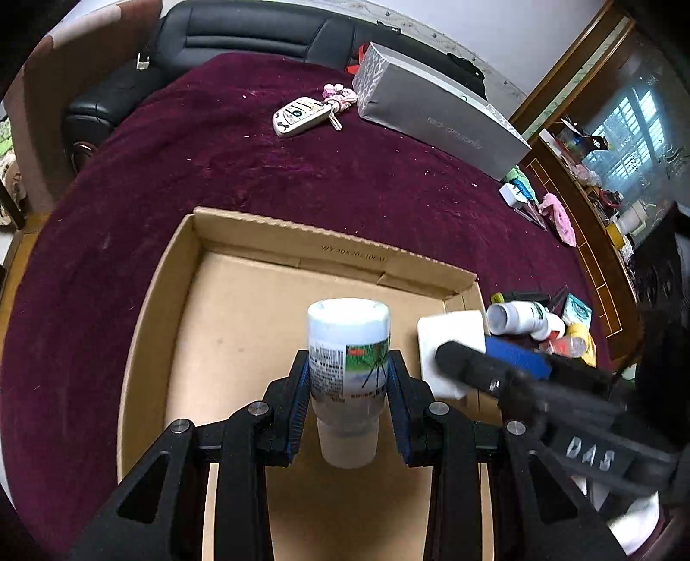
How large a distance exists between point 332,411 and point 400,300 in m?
0.116

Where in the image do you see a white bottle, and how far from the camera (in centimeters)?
(347, 345), 9.0 centimeters

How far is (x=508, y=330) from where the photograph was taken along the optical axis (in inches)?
8.15

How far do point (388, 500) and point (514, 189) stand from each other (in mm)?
476

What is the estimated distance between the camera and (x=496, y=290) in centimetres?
26.0

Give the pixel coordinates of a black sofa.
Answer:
(258, 30)

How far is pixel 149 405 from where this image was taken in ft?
0.303

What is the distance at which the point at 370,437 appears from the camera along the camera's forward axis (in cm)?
10.3

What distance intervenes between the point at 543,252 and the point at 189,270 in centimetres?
50.2

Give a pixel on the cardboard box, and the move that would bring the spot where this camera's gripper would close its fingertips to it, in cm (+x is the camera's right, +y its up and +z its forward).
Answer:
(242, 327), offset (-6.0, 1.3, 1.3)

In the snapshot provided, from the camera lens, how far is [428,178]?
12.02 inches

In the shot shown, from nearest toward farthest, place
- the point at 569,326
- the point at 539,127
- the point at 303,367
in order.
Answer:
the point at 303,367, the point at 569,326, the point at 539,127

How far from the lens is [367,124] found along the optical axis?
0.313 metres

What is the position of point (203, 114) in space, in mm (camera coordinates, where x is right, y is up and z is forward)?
(-154, 188, 207)

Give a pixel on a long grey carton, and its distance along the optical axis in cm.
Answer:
(436, 116), 30.5 cm

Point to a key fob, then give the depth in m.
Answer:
[301, 116], 0.245 m

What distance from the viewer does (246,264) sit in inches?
6.38

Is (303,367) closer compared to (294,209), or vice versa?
(303,367)

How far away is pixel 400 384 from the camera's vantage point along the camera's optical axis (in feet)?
0.295

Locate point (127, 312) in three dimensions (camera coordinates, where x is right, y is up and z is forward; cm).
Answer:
(-13.0, -1.4, 11.7)

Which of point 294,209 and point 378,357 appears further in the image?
point 294,209

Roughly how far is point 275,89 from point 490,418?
44.1 centimetres
